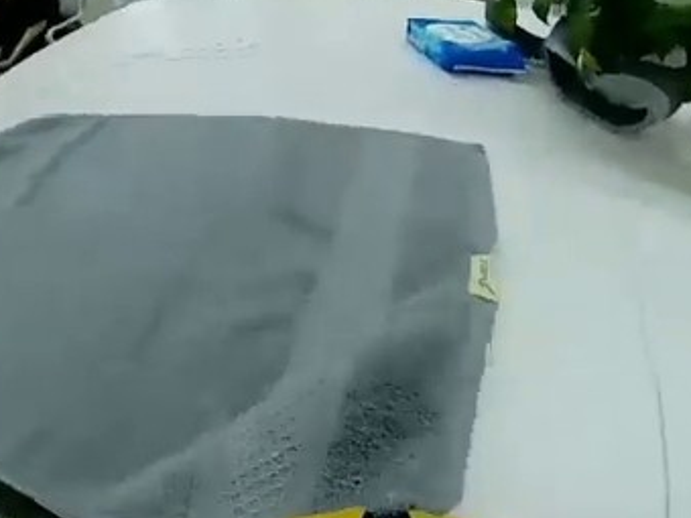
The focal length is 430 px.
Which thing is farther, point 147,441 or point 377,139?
point 377,139

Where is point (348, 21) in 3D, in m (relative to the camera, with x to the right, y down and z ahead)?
(-0.002, -0.412, 0.659)

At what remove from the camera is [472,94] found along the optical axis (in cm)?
42.6

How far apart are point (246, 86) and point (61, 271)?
11.32 inches

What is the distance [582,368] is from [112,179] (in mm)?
360

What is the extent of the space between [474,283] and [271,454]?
0.461 ft

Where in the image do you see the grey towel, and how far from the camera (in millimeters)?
(198, 299), 224 millimeters

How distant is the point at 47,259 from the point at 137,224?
74 millimetres

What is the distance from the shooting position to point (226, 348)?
7.92 inches

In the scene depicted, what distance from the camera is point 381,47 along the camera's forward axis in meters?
0.540

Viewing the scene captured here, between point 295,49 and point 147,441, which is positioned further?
point 295,49

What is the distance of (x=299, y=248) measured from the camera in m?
0.250

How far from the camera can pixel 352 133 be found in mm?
351

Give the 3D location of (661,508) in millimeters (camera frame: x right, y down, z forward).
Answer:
(146, 112, 133)

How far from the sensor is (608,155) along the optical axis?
352mm

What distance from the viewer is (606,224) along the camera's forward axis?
0.274m

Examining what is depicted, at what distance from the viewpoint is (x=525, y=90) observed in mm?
450

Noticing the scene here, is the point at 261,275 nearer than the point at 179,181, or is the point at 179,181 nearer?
the point at 261,275
